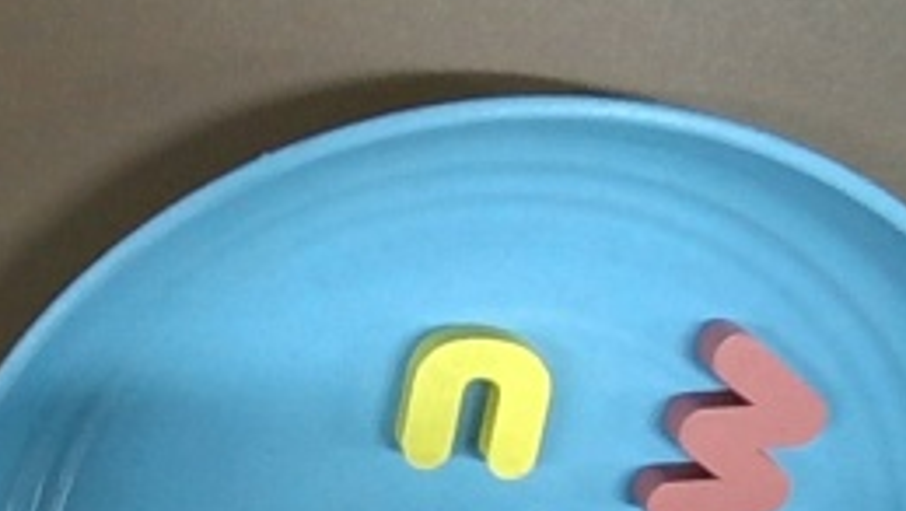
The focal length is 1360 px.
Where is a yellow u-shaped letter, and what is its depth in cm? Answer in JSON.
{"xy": [463, 358], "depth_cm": 21.9}
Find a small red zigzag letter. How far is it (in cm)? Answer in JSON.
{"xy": [774, 411], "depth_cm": 22.6}
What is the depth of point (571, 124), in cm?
19.2
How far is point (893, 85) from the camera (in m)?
0.213
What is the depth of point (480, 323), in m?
0.224
